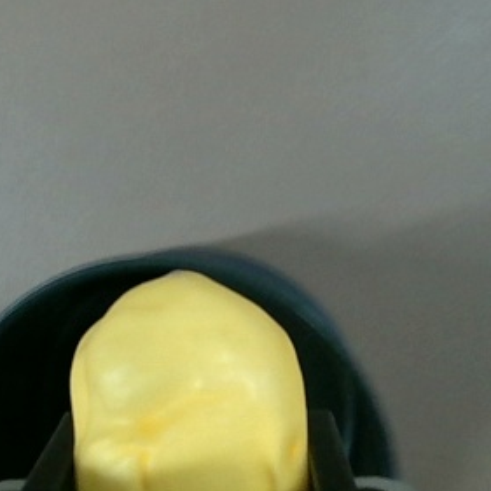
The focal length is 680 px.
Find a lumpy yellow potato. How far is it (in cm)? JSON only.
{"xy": [187, 390], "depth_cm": 12.9}
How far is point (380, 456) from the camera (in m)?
0.273
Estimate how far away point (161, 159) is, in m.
0.324
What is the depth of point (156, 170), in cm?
32.4
